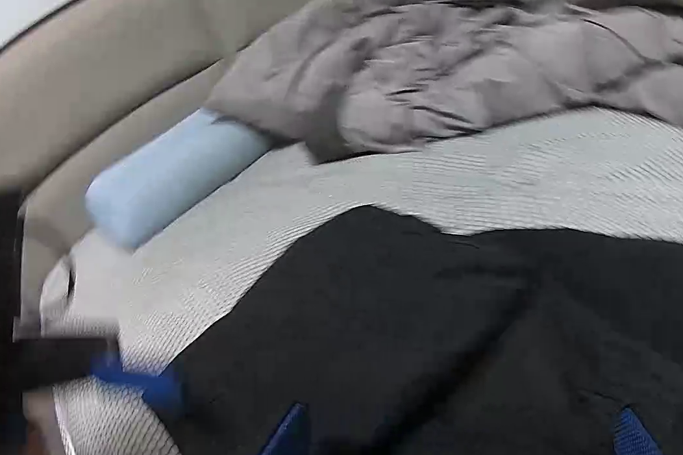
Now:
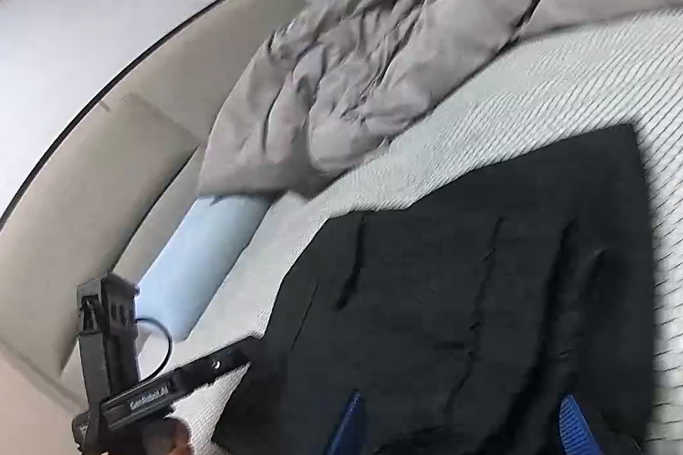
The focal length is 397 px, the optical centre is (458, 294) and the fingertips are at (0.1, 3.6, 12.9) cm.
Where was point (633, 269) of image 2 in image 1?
out of view
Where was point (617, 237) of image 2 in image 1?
out of view
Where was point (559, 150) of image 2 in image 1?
[646, 250]
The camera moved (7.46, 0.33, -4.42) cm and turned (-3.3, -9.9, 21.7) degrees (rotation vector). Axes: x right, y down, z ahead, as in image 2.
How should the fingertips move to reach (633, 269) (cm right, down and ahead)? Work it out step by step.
Match in image 1: out of view, so can't triangulate
Depth ≈ 18.6 cm
Right of the camera ≈ 8.8 cm
Down from the camera ≈ -1.3 cm
Offset = (right, down, depth) − fingertips = (8.8, -1.3, 18.6) − (0.1, 3.6, 12.9) = (8.7, -4.9, 5.7) cm
Would the fingertips close on that exact spot? no
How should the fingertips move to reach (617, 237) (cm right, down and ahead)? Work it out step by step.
Match in image 1: out of view, so can't triangulate
Depth ≈ 20.0 cm
Right of the camera ≈ 8.5 cm
Down from the camera ≈ -3.1 cm
Offset = (right, down, depth) − fingertips = (8.5, -3.1, 20.0) − (0.1, 3.6, 12.9) = (8.4, -6.7, 7.1) cm
Would the fingertips close on that exact spot? no
